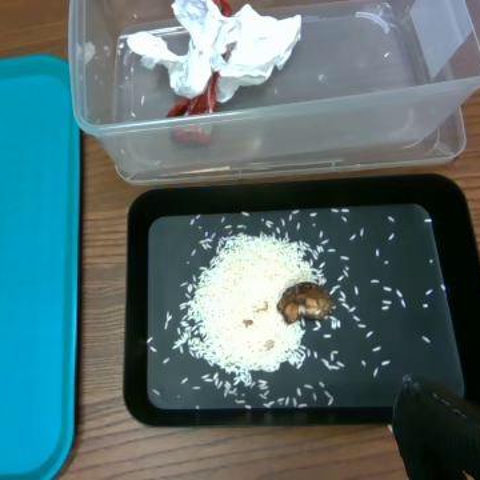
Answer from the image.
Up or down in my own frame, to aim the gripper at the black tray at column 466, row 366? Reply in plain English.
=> Move the gripper down.
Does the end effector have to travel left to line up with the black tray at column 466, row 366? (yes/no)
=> no
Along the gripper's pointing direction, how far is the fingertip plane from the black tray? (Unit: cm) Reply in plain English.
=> Approx. 19.1 centimeters.
